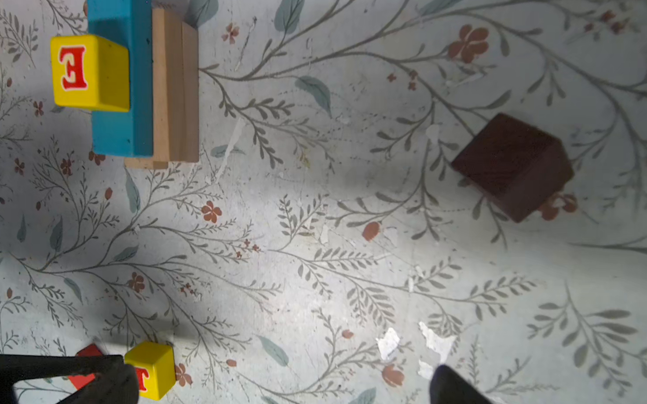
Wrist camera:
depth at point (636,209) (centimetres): 14.5
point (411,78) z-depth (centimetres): 15.7
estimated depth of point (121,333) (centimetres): 21.8
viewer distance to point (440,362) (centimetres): 16.8
